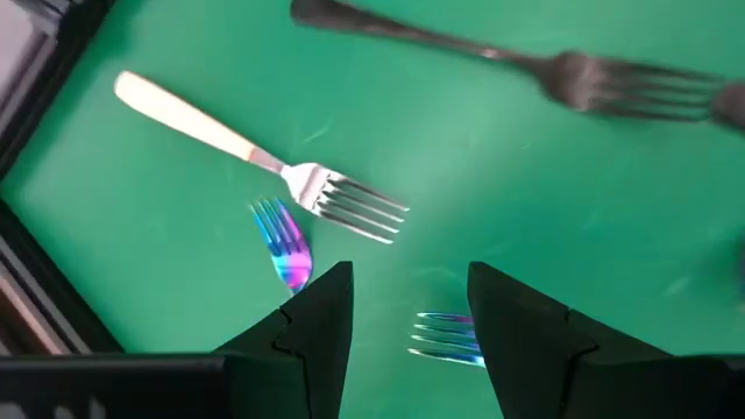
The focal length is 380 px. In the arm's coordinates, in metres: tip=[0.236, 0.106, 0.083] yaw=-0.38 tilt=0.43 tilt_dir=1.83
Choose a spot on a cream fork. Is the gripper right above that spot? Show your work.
Cream fork: pixel (250, 154)
Where the gripper would land: (442, 248)
Error right in the picture ≈ -0.112 m
Error up in the picture ≈ 0.053 m
Picture right, in the arm's axes = (cos(yaw), sin(yaw)) = (cos(-0.38), sin(-0.38)) = (0.929, -0.371)
Picture up, in the arm's axes = (-sin(yaw), cos(yaw)) = (0.371, 0.929)
Move = error right × picture right + error up × picture up = -0.112 × (0.929, -0.371) + 0.053 × (0.371, 0.929) = (-0.084, 0.091) m
Target = tip + move = (0.236, 0.106) + (-0.084, 0.091) = (0.152, 0.197) m
Distance to move = √((-0.084)² + 0.091²) = 0.124 m
Lined up (within 0.02 m)? 0.124 ≥ 0.02, so no
